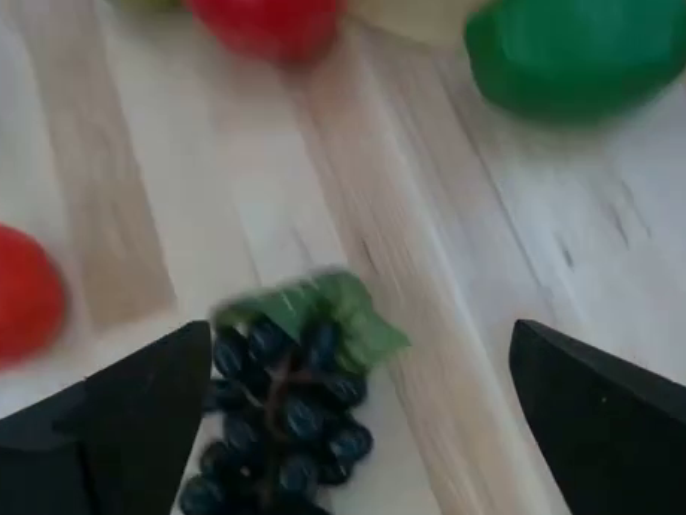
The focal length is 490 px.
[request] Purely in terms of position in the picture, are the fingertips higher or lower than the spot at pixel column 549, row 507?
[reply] The fingertips are higher in the picture.
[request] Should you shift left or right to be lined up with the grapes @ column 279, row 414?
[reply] Left.
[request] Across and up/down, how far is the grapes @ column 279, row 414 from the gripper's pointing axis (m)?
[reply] Go 0.025 meters left and 0.067 meters down.
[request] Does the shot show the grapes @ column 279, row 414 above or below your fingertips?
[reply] In the shot, the grapes @ column 279, row 414 is below the fingertips.
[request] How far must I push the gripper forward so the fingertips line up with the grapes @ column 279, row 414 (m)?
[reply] 0.060 meters along the approach axis.
